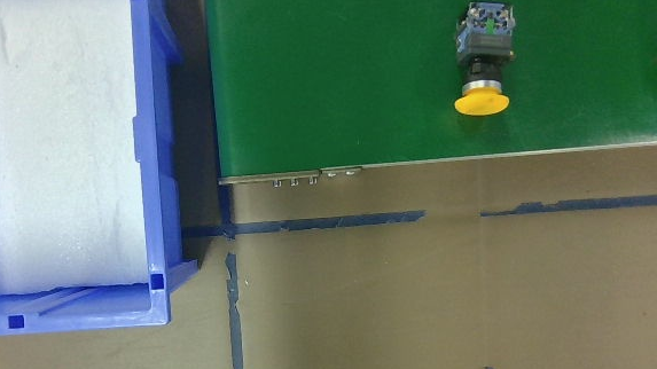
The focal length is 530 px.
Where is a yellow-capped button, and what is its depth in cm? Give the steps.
Position in the image: (485, 100)
Endpoints: (455, 101), (508, 101)
Size in the image = 508 − 455 = 53 px
Actual size ≈ 4.0 cm
Depth = focal length × actual size / size in the image = 530 × 4.0 / 53 = 40.0 cm
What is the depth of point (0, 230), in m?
0.448
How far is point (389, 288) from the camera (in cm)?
49.8
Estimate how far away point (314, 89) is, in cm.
41.7
